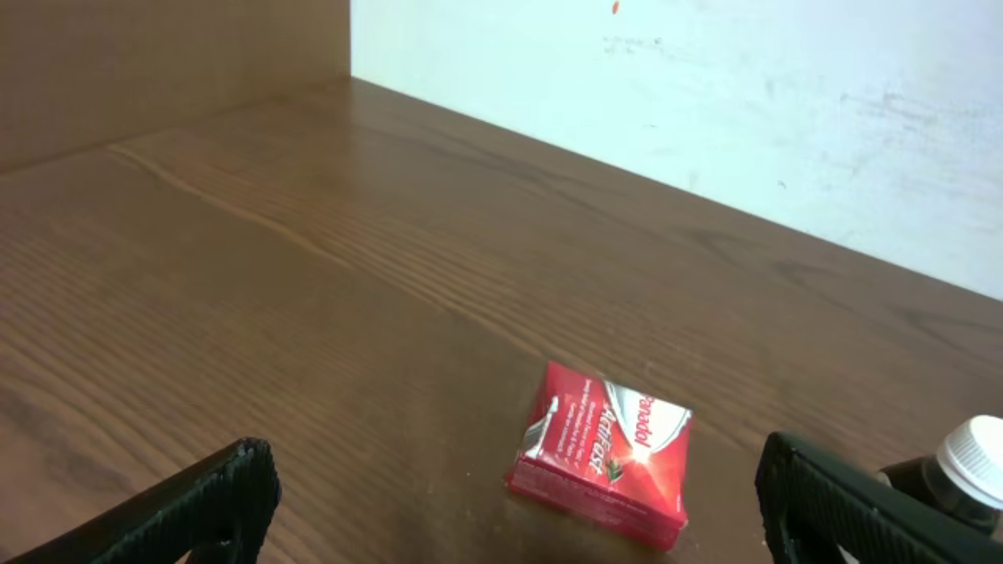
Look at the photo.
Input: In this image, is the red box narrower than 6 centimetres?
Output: No
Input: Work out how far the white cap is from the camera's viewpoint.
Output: 19.2 centimetres
